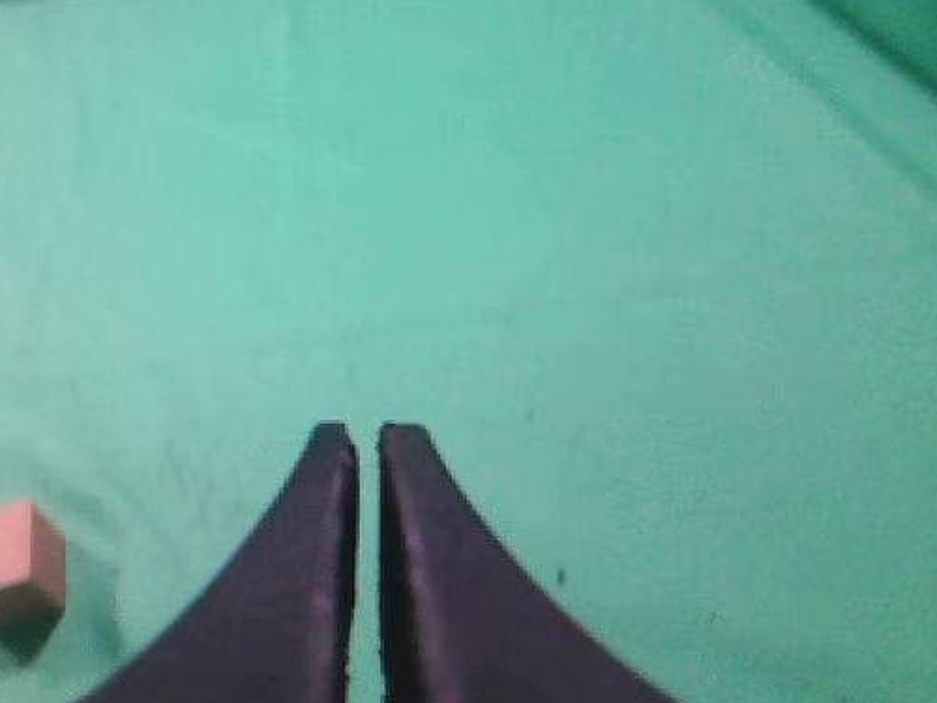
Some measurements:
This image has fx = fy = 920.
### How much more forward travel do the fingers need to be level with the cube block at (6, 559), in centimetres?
approx. 14.6 centimetres

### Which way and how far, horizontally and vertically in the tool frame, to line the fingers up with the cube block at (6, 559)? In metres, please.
left 0.119 metres, down 0.161 metres

